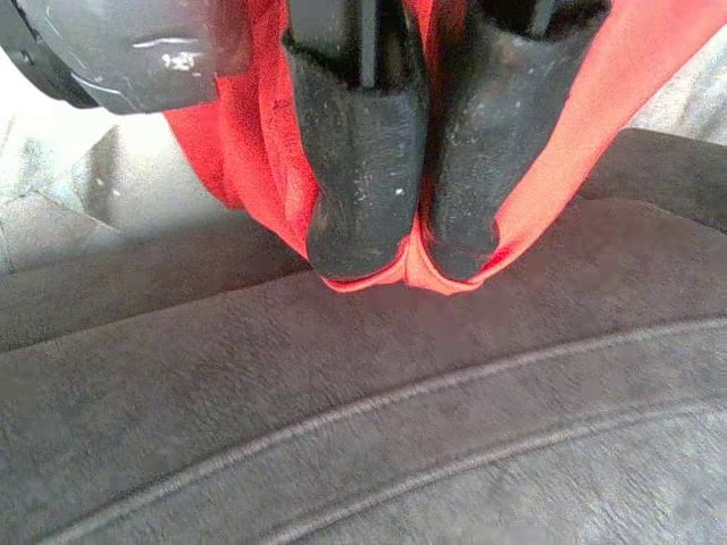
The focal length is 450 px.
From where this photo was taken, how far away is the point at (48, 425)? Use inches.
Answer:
8.0in or so.
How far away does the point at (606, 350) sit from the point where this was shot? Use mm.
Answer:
Depth: 217mm.
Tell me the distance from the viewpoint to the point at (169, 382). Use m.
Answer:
It's 0.218m away.
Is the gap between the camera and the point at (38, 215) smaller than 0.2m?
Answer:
No.
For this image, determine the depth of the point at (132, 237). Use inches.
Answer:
19.0in.
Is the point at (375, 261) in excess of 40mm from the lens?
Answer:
Yes.
